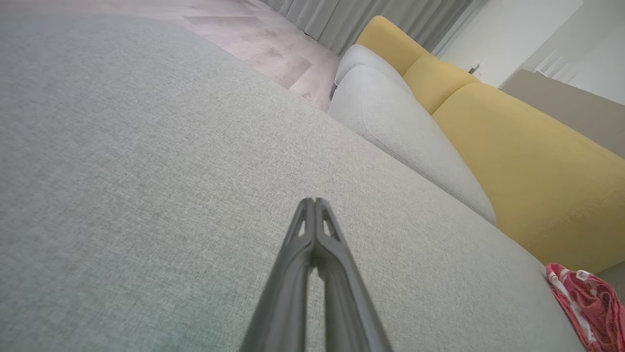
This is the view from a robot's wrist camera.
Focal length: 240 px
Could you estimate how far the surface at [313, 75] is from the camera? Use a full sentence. The range from the camera to the surface at [313, 75] is 191.5 centimeters.
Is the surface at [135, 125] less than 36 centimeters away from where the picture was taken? yes
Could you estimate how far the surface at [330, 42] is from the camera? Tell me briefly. The surface at [330, 42] sits 317.7 centimeters from the camera.
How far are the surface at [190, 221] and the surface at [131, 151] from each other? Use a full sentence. The estimated distance from the surface at [131, 151] to the surface at [190, 221] is 6.3 centimeters.
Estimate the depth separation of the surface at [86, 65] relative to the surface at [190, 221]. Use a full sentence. Compared with the surface at [190, 221], the surface at [86, 65] is farther from the lens by 3.8 centimeters.
